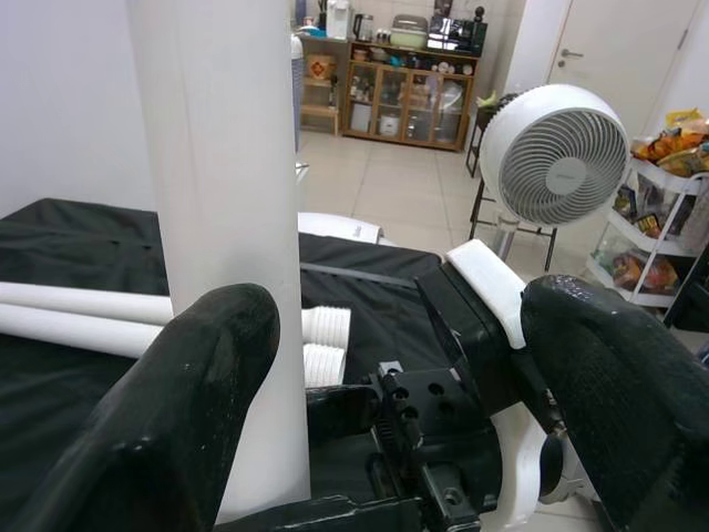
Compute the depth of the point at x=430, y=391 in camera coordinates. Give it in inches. Roughly 6.9 inches.
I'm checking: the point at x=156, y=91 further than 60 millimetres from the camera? Yes
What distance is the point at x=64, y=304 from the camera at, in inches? 18.2 inches or so.
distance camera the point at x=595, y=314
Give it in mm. Maybe 76 millimetres.
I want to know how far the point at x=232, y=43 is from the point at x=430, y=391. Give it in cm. Estimated: 13.6 centimetres.
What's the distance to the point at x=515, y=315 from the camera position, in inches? Depth: 5.1 inches.
